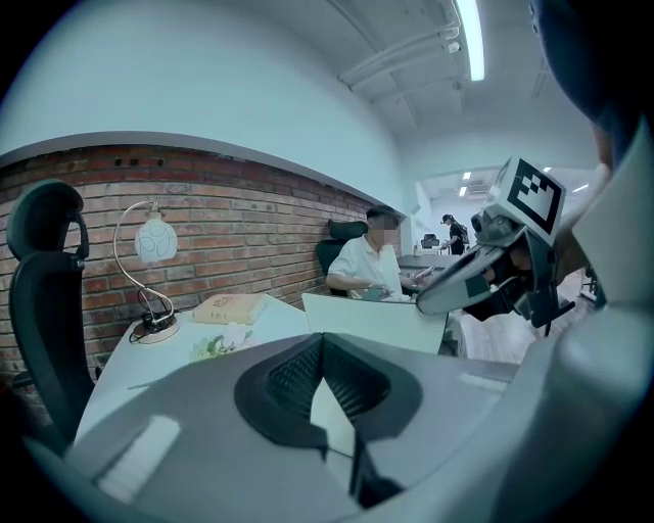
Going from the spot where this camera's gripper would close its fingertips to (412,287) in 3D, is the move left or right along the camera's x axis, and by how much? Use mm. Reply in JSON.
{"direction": "right", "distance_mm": 590}

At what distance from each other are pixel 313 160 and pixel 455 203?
6.292 metres

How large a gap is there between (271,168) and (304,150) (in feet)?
0.703

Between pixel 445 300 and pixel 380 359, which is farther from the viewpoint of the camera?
pixel 445 300

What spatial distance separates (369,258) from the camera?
36.43 inches

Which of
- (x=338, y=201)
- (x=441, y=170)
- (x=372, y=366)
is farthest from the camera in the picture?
(x=441, y=170)

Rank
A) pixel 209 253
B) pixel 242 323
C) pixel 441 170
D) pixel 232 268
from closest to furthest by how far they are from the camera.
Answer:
pixel 242 323
pixel 209 253
pixel 232 268
pixel 441 170

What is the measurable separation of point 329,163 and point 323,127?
305mm

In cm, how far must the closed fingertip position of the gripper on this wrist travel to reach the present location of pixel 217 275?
68.7

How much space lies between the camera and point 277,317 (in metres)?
0.479

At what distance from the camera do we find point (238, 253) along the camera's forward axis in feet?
2.224

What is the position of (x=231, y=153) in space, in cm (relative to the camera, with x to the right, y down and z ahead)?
(-41.8, -48.5, 56.1)

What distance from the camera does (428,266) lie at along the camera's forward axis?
3.911ft

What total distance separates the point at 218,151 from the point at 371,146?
1629 millimetres

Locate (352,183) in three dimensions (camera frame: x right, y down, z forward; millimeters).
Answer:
(228, -613, 1147)

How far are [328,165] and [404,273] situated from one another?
1.092 meters

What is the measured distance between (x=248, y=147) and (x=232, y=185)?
193 mm

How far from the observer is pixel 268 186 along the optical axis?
77.7cm

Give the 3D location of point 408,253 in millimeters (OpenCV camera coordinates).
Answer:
(1545, -114, 2611)

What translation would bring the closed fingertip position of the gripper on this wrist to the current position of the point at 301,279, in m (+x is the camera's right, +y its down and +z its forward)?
(-0.143, 0.069, 0.852)

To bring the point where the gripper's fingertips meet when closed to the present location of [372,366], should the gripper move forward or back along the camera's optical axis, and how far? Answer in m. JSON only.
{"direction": "back", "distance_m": 0.045}

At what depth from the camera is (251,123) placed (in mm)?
542

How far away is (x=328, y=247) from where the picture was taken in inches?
40.91

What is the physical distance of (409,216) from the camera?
252.2 cm

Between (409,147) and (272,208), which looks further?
(409,147)

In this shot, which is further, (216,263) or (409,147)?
(409,147)

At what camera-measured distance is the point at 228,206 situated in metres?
0.632
